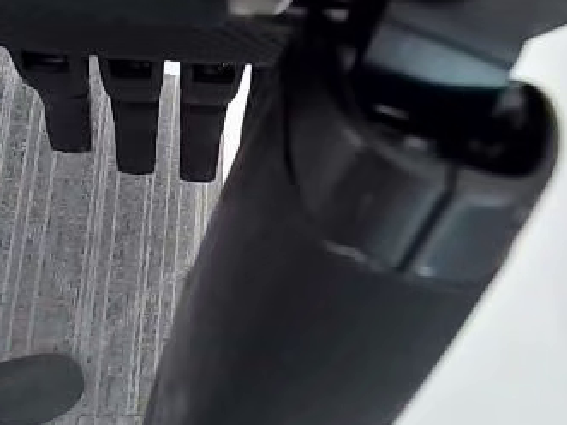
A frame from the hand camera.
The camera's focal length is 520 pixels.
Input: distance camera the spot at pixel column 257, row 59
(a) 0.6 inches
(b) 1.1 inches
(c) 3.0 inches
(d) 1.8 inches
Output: (c) 3.0 inches
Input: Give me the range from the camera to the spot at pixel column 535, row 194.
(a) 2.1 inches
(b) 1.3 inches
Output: (a) 2.1 inches
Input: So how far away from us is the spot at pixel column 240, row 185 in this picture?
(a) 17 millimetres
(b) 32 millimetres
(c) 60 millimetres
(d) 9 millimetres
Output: (c) 60 millimetres
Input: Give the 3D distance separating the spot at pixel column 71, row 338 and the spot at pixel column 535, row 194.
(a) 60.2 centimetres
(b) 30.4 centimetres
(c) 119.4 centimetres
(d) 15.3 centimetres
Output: (a) 60.2 centimetres
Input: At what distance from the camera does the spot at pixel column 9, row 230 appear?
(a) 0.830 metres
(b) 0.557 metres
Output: (b) 0.557 metres
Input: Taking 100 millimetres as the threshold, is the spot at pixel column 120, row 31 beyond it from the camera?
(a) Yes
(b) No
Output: (b) No
